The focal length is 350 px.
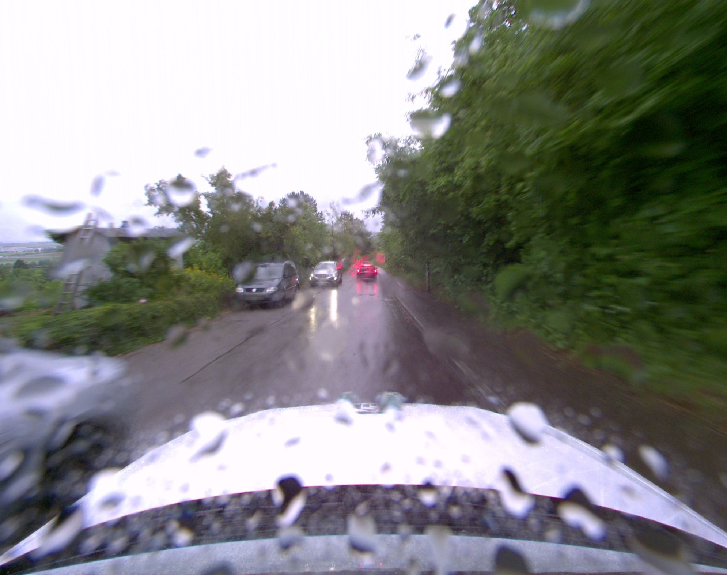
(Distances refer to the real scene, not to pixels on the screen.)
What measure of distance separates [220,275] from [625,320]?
13.2 metres

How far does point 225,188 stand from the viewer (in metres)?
16.2

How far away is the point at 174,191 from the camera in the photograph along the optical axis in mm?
16670

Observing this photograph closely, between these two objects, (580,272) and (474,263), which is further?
(474,263)

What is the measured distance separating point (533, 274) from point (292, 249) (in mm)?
17641

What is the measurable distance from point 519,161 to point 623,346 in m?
2.80

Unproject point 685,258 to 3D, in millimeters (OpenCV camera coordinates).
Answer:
(3291, -292, 3590)

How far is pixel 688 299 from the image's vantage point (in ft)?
11.0

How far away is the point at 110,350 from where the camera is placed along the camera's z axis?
250 centimetres

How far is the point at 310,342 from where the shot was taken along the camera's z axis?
6.93m

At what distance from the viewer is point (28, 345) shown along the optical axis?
6.75ft

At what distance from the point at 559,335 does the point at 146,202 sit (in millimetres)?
17168

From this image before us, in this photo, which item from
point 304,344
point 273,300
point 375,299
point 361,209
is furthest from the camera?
point 375,299

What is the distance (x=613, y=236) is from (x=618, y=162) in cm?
97

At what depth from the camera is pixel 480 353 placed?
5.43m

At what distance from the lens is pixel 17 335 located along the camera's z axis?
204cm

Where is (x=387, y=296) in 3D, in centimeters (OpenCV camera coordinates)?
(116, 41, 1715)

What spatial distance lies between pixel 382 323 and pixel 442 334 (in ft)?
8.01

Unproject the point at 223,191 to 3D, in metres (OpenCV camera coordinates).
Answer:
(-6.63, -4.52, 16.60)

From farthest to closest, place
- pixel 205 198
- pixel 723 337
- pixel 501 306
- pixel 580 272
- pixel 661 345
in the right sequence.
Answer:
pixel 205 198, pixel 501 306, pixel 580 272, pixel 661 345, pixel 723 337

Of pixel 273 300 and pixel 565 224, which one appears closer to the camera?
pixel 565 224

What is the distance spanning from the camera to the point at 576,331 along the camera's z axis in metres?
5.32

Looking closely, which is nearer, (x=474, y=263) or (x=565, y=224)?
(x=565, y=224)
